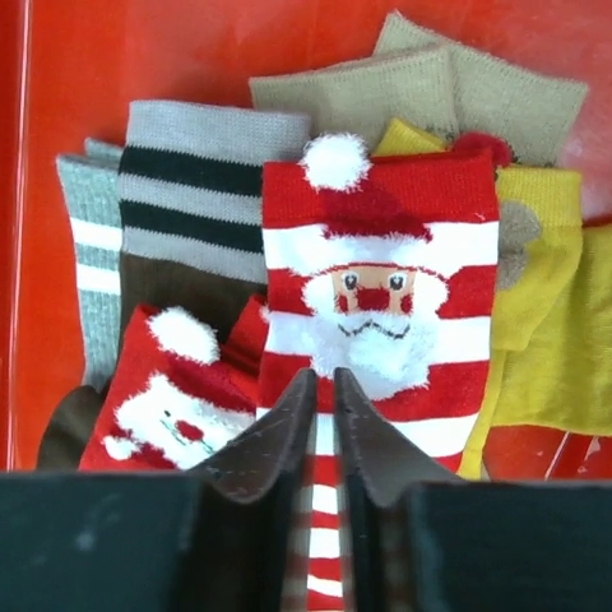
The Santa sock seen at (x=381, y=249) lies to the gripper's right.
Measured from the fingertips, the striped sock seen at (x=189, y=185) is 84 millimeters away.
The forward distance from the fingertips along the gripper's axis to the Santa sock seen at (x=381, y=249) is 34 millimeters.
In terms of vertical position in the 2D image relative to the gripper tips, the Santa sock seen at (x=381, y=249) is further up.
